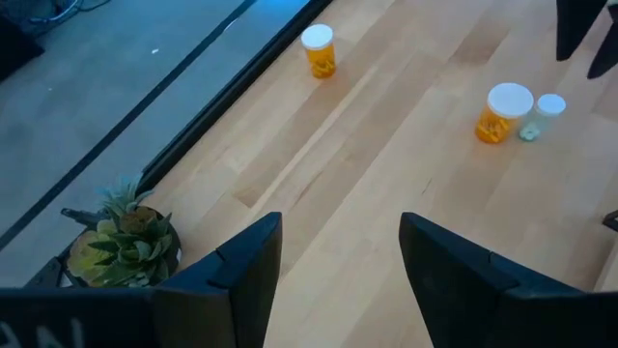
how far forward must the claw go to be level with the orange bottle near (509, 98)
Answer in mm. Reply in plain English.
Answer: The along-axis distance from the fingertips to the orange bottle near (509, 98) works out to 259 millimetres.
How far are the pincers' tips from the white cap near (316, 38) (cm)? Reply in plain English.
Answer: The straight-line distance between the gripper tips and the white cap near (316, 38) is 39.2 centimetres.
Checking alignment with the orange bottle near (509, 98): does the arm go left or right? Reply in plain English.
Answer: To grasp the orange bottle near (509, 98), the jaws have to slide right.
